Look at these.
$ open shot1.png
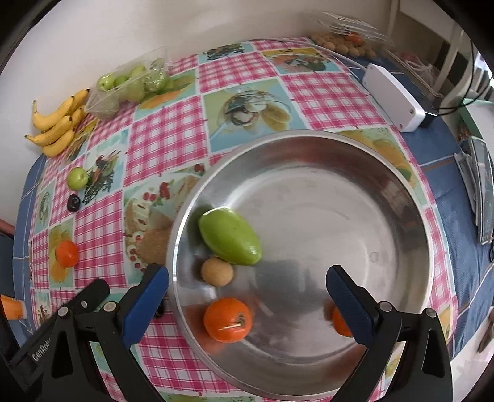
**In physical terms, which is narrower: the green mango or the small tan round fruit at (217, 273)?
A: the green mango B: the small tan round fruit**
B

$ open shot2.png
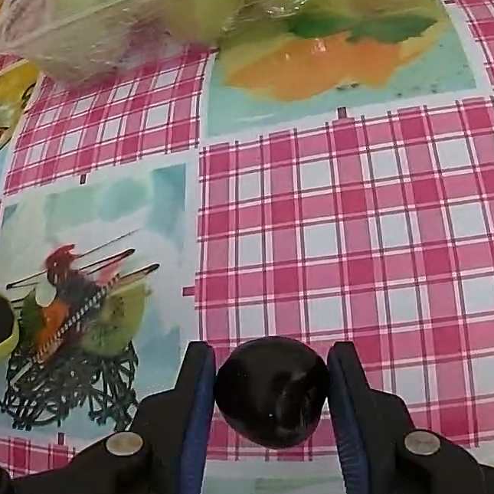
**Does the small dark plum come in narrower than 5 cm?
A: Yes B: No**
A

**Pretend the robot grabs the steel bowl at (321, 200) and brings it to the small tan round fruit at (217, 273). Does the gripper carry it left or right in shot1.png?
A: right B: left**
B

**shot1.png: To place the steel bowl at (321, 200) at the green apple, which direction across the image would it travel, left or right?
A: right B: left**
B

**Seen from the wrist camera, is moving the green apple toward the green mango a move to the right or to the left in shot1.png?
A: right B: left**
A

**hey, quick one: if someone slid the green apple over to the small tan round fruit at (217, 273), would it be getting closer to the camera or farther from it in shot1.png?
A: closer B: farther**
A

